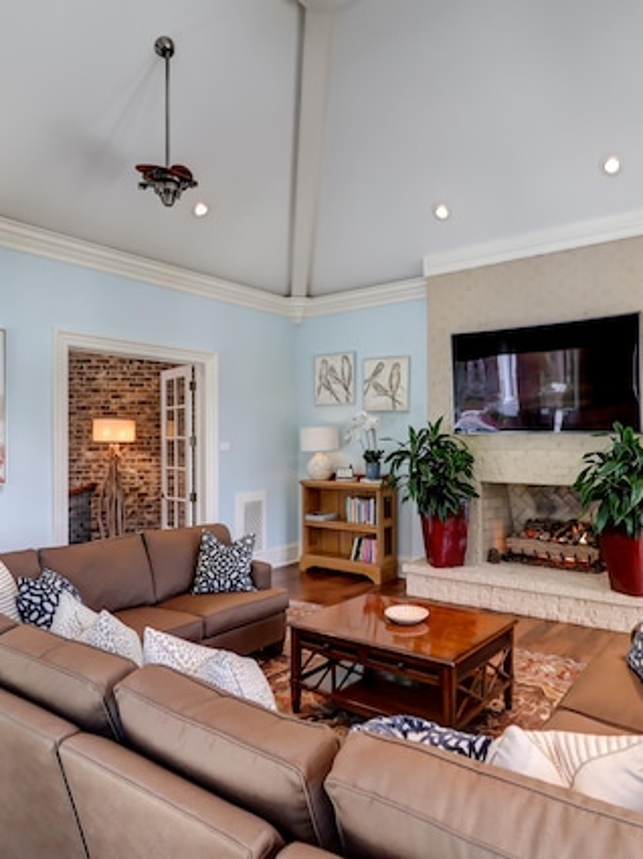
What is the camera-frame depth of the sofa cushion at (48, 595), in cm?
285.6
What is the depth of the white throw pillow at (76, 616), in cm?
220.3
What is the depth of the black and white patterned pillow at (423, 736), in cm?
129.7
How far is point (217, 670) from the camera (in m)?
1.687
